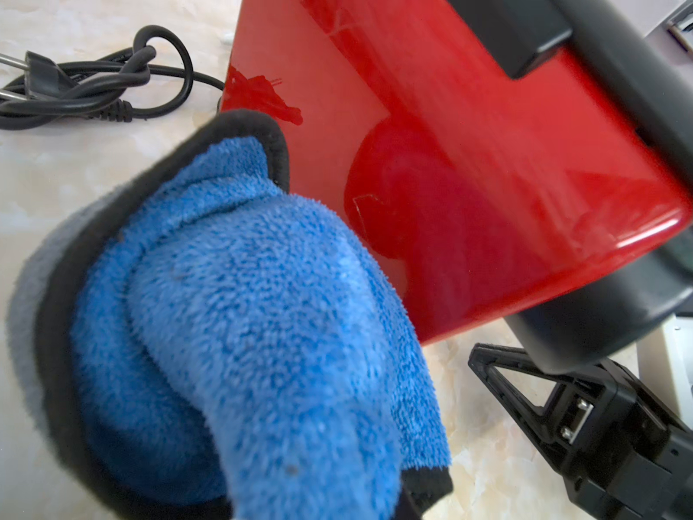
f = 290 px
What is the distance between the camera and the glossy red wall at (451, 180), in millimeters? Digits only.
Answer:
94
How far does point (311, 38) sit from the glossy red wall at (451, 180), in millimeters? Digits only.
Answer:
85
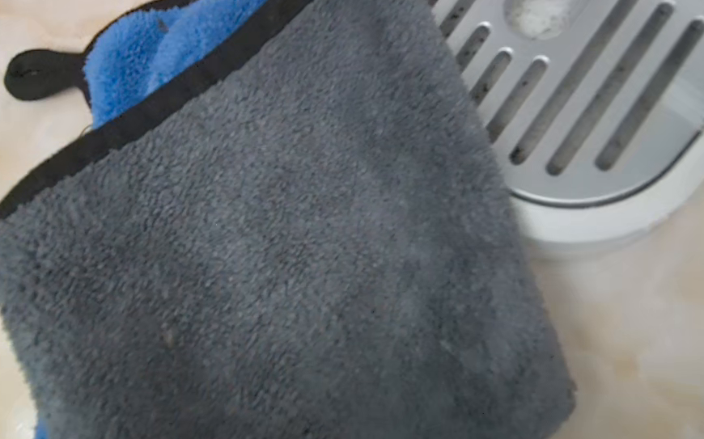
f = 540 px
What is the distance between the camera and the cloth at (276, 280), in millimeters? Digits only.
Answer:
128
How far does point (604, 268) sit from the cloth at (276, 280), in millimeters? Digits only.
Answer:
97
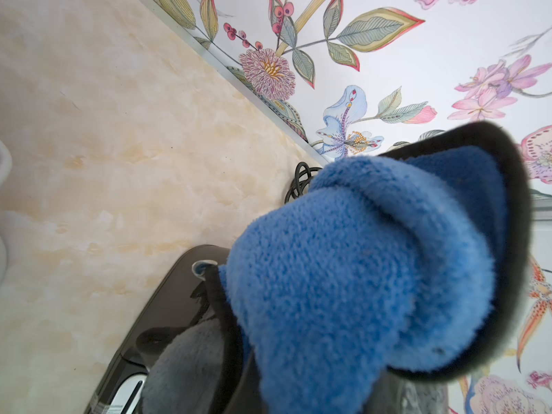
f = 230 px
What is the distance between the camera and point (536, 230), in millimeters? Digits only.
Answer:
427
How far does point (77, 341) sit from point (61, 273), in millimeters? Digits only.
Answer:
57
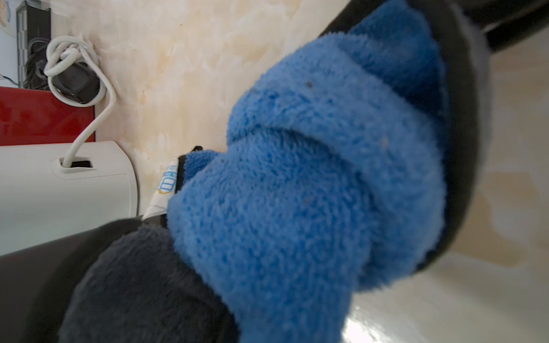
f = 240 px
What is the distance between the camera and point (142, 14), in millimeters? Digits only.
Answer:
216
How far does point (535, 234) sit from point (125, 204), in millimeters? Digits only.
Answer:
292
